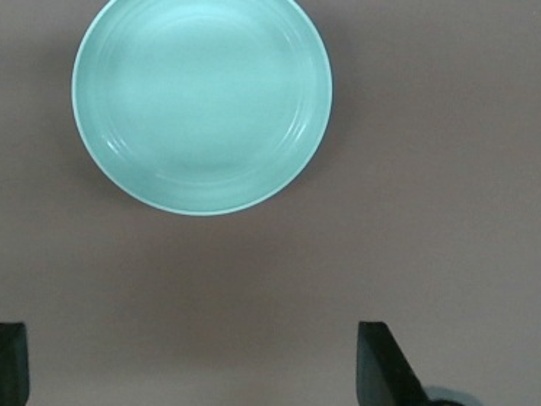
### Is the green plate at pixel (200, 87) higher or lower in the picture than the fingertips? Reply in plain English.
The green plate at pixel (200, 87) is higher in the picture.

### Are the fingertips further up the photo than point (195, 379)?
Yes.

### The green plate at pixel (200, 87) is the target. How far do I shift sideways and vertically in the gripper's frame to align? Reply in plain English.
It's 1.3 cm left and 6.4 cm up.

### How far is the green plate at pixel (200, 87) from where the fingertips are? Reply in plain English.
roughly 29.9 cm

